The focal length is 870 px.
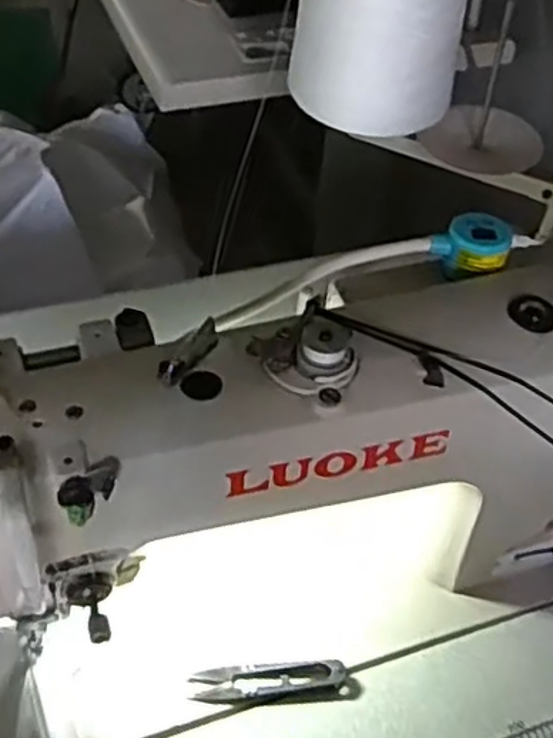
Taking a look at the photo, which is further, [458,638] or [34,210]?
[34,210]

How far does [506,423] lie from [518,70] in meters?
0.829

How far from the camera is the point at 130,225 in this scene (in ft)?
4.644

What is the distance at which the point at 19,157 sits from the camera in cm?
151.0

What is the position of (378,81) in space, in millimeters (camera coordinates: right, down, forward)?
(100, -281, 847)

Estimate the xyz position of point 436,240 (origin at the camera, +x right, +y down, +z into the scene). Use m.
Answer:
(0.104, -0.083, 0.556)

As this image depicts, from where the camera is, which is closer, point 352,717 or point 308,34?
point 352,717

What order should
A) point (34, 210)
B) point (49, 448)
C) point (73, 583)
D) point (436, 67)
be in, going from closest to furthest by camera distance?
point (49, 448) < point (73, 583) < point (436, 67) < point (34, 210)

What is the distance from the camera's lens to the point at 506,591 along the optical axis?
73.6 cm

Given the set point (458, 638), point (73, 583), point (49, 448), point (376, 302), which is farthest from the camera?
point (458, 638)

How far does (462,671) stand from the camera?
589 millimetres

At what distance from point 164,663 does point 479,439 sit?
0.846 feet

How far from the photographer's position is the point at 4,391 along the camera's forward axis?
44.0cm

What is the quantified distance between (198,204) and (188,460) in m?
1.564

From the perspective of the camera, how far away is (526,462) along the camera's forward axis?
1.835ft

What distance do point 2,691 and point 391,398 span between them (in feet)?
1.019

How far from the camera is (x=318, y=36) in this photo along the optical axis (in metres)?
0.852

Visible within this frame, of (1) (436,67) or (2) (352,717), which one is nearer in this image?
(2) (352,717)

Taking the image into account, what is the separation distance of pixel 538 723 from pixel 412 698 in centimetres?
8.6

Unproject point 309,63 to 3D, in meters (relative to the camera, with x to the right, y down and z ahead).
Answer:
(0.034, -0.308, 0.875)

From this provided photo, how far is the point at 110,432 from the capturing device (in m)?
0.426

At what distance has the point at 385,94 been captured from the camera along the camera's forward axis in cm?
85.4

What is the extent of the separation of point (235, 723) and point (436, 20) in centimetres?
62.4
